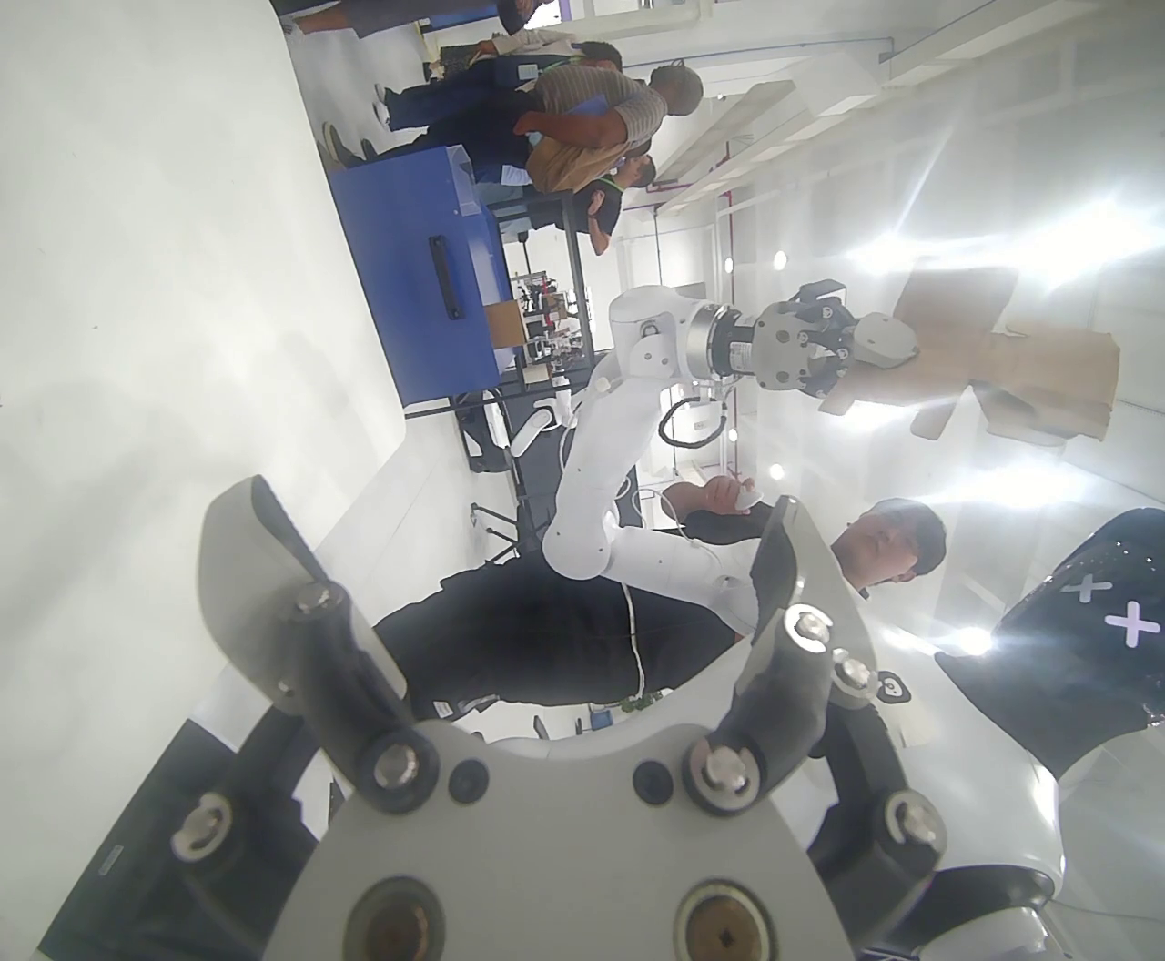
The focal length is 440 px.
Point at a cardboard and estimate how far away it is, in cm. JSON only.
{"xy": [507, 331], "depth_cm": 85.0}
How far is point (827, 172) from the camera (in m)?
4.959
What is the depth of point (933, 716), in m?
0.341
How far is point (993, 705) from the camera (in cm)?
35.5
